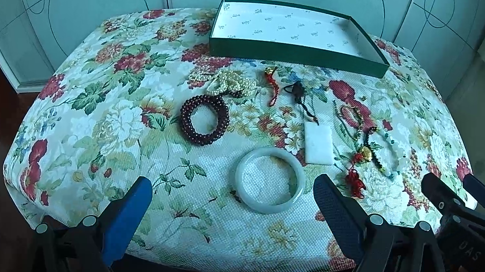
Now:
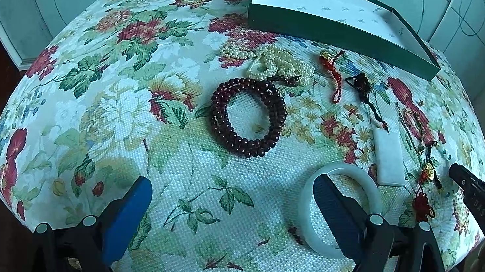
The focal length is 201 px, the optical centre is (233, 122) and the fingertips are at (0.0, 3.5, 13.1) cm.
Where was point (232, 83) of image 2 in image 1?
[194, 99]
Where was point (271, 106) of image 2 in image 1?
[219, 112]
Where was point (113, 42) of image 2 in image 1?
[111, 72]
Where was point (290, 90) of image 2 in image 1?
[237, 100]
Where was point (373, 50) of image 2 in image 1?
[317, 60]
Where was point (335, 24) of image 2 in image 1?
[277, 44]
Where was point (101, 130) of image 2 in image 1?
[108, 135]
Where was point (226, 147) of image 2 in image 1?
[189, 140]
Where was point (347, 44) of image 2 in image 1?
[292, 58]
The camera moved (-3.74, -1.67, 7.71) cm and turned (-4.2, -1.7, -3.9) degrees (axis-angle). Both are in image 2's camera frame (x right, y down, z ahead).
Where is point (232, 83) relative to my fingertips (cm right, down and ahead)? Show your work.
In image 1: (194, 99)
Lens distortion: small
With the camera's turn undone = (194, 99) rotated by (4.2, 1.7, 3.9) degrees = (202, 82)
Disparity in x = 202 − 232 = -30 px
Pixels from centre = 202 − 233 = -31 px
Depth = (focal length × move right − pixels from centre × move ahead) ÷ disparity = (201 × (-3.74) − (-31) × 7.71) ÷ (-30) = (-751.74 − (-239.01)) ÷ (-30) = -512.73 ÷ (-30) = 17.1 cm
Right of the camera = (x − centre x) × depth ÷ focal length = (232 − 233) × 17.1 ÷ 201 = -0.1 cm
Down from the camera = (y − centre y) × depth ÷ focal length = (83 − 122) × 17.1 ÷ 201 = -3.3 cm
Offset = (right, down, depth) − fingertips = (-0.1, -3.3, 17.1) − (0.0, 3.5, 13.1) = (-0.1, -6.8, 4.0) cm
Between the fingers? no
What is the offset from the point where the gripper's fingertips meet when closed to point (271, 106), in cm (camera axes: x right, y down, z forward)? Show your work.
In image 1: (219, 112)
Lens distortion: small
With the camera's turn undone = (219, 112) rotated by (4.2, 1.7, 3.9) degrees = (226, 96)
Disparity in x = 226 − 271 = -45 px
Pixels from centre = 226 − 233 = -7 px
Depth = (focal length × move right − pixels from centre × move ahead) ÷ disparity = (201 × (-3.74) − (-7) × 7.71) ÷ (-45) = (-751.74 − (-53.97)) ÷ (-45) = -697.77 ÷ (-45) = 15.5 cm
Right of the camera = (x − centre x) × depth ÷ focal length = (271 − 233) × 15.5 ÷ 201 = 2.9 cm
Down from the camera = (y − centre y) × depth ÷ focal length = (106 − 122) × 15.5 ÷ 201 = -1.2 cm
Offset = (right, down, depth) − fingertips = (2.9, -1.2, 15.5) − (0.0, 3.5, 13.1) = (2.9, -4.7, 2.4) cm
Between the fingers? no
